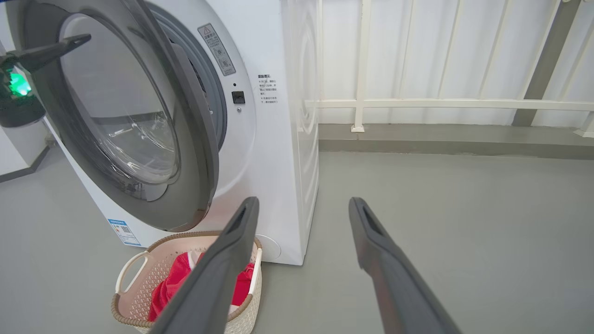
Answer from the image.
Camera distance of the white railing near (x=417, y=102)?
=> 109.8 centimeters
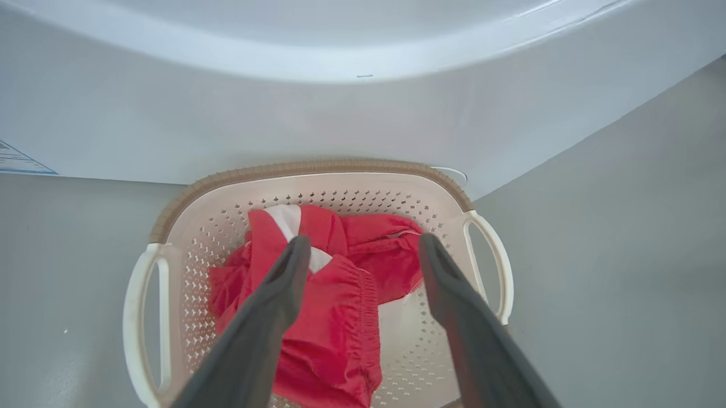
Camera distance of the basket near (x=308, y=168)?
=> 26.4 centimeters
